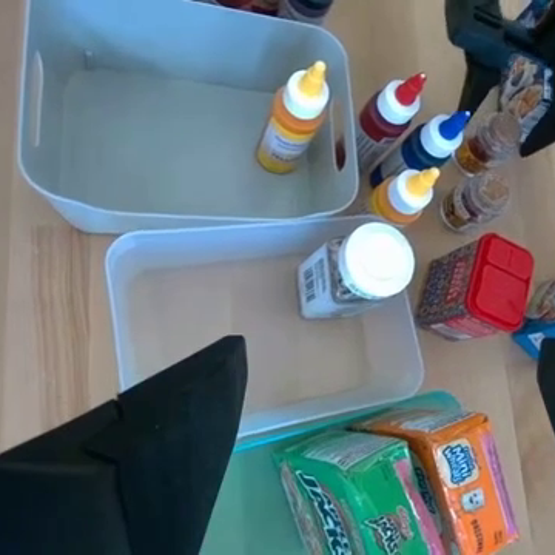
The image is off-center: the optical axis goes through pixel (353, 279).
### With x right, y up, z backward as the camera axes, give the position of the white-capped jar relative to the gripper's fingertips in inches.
(-0.2, 0.8, -7.1)

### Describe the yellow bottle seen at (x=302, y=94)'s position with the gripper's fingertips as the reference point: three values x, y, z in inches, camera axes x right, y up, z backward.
(-1.6, 5.1, -7.8)

